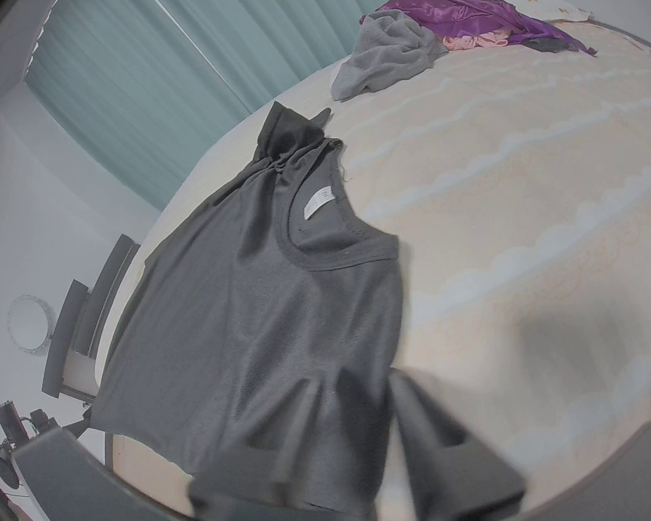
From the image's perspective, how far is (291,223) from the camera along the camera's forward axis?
0.634ft

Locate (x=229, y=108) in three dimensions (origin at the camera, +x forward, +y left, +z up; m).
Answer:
(1.314, 0.730, 1.108)

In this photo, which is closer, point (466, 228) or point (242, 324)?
point (466, 228)

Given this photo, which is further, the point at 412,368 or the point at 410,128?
the point at 410,128

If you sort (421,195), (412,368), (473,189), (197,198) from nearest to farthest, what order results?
(412,368) → (473,189) → (421,195) → (197,198)

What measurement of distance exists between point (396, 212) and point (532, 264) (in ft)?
0.28

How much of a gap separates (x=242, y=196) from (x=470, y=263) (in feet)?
0.94

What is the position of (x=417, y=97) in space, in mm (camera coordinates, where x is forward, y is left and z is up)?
(205, -106, 200)

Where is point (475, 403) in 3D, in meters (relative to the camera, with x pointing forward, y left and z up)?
(0.062, -0.058, -0.058)

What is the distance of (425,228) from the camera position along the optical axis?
0.12 m

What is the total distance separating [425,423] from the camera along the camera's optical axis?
0.07 m

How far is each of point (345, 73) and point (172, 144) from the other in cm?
193.6

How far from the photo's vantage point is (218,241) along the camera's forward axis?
25.8cm

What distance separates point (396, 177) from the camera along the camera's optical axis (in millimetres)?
151

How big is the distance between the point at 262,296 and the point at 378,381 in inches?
3.90

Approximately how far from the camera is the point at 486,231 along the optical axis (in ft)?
0.31

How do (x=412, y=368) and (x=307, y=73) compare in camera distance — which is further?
(x=307, y=73)

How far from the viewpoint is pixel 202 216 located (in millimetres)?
349

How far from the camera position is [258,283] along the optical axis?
0.17m

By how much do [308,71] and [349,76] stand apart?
1.28 metres

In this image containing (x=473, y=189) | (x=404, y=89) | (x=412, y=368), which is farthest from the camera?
(x=404, y=89)

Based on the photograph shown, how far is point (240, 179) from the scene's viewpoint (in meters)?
0.32

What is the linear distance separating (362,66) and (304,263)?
34.0cm
